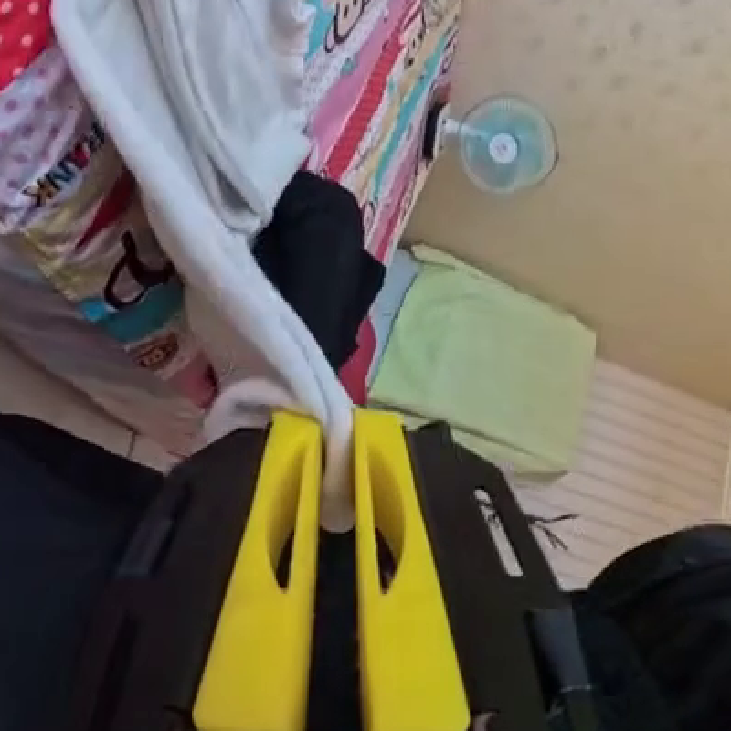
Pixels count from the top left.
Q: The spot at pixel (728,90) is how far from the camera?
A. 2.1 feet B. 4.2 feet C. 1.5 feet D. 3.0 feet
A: B
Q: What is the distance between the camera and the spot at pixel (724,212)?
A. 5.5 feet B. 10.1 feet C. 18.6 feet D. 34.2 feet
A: A
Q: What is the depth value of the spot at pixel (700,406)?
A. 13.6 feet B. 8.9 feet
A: B
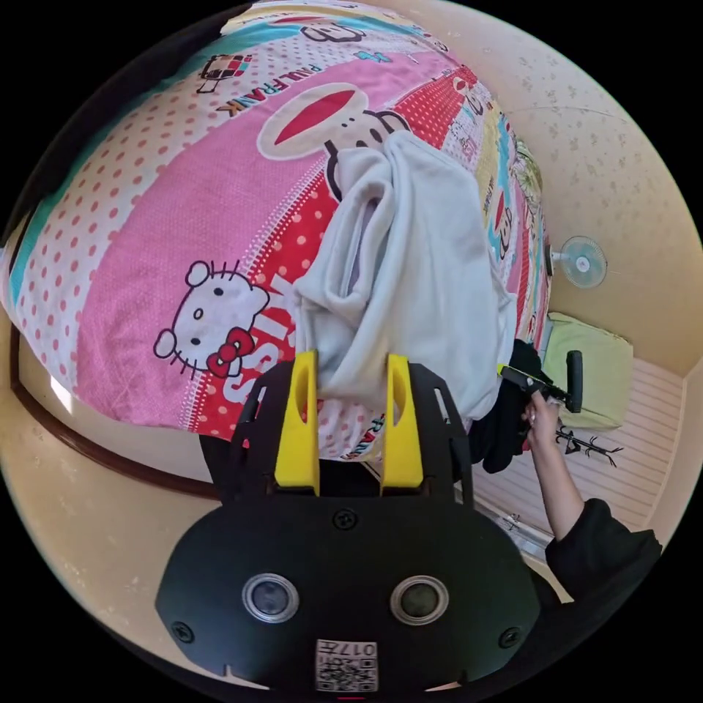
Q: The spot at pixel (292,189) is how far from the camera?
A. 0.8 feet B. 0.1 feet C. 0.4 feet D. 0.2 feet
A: C
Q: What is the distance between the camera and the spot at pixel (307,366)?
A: 0.3 feet.
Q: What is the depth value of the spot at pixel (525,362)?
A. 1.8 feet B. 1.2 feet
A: B
